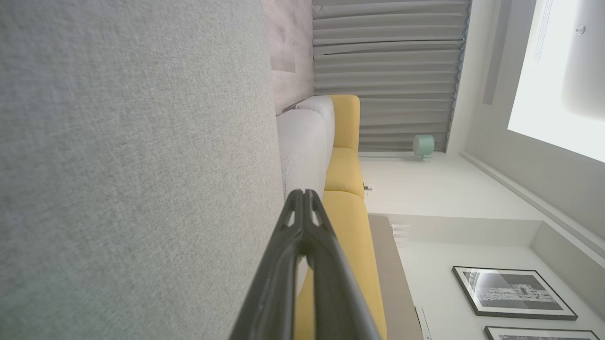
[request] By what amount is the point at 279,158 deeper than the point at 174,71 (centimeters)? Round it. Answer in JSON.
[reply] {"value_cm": 28}
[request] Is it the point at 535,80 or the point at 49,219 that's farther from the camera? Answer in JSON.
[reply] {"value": "point at 535,80"}
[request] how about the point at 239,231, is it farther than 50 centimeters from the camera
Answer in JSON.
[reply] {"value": false}
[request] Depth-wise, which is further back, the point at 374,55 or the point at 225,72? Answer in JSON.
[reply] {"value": "point at 374,55"}
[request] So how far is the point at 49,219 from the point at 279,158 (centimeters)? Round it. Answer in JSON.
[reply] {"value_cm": 35}
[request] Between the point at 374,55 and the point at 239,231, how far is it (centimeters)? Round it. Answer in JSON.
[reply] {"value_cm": 363}
